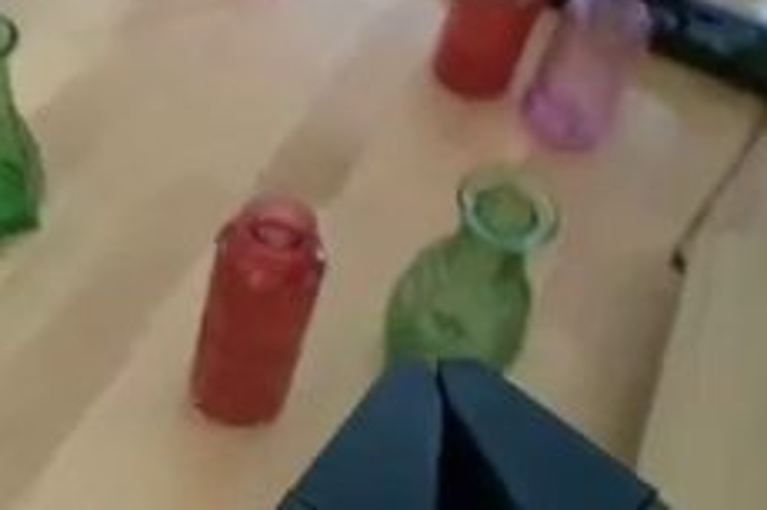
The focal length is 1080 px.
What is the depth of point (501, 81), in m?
0.759
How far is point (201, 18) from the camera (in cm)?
76.4
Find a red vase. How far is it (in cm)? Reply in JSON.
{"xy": [268, 251], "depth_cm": 47.4}
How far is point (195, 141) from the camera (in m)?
0.682
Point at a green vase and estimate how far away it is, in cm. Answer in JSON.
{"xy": [461, 298], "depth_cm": 53.5}
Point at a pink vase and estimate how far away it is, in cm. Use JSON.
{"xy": [601, 31], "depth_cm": 69.5}
